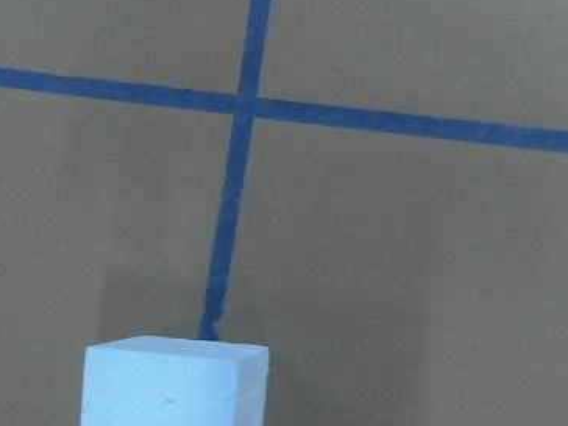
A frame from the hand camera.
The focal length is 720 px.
Depth estimate for the spot at (406,400), please.
approx. 12.3 inches
how far is the spot at (406,400) from the spot at (369,202) in real life
approx. 3.4 inches
Along the viewing direction, how far away is the spot at (41,86)?
approx. 14.1 inches
What is the distance between the spot at (398,119) and the spot at (41,86), measured point to point?
approx. 7.0 inches
What's the depth to the spot at (518,27)?
approx. 12.6 inches
